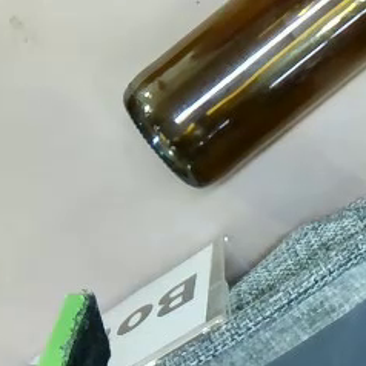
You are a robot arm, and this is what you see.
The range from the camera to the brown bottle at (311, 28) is 19.7 cm.
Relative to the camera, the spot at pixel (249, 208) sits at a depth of 24.6 cm.
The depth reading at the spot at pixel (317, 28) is 19.7 cm.
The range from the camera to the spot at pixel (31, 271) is 26.9 cm.
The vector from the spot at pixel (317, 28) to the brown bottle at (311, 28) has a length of 0.2 cm.
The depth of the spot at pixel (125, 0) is 26.2 cm.
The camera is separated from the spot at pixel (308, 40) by 19.8 cm.
